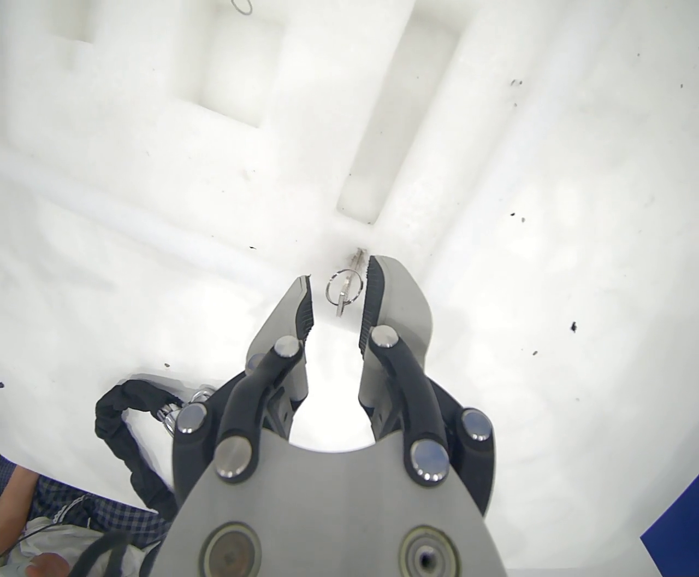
> I'd like to know the distance between the point at [290, 300] and the point at [102, 105]. I need it in mm. A rough figure will do. Return JSON.
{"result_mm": 173}
> Which one is closer up, the point at [266, 364] or the point at [290, 300]? Return JSON.
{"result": "point at [266, 364]"}
> is the point at [225, 269] more distant from the lens than the point at [336, 354]
Return JSON.
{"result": false}
> what depth is the point at [102, 105] at
I need it in mm. A rough figure will do. Return JSON.
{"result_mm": 147}
> How far is the point at [212, 269] from me, looking through this camera? I need it in mm. A rough figure will do. Return JSON.
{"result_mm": 187}
> Work out how far the point at [99, 243] is from the camera's viewpoint. I need it in mm. A rough figure will do. Return JSON.
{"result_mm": 199}
